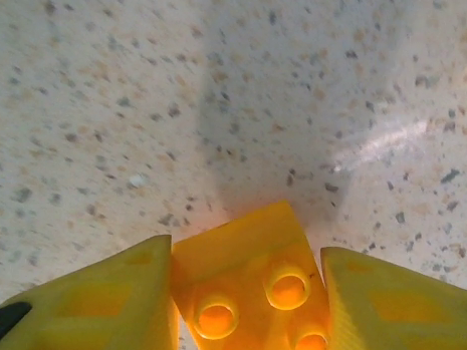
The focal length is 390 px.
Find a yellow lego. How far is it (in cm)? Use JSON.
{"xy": [249, 293], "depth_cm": 8.2}
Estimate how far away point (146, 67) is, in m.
0.097
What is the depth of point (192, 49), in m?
0.096
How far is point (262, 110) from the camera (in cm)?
10.1
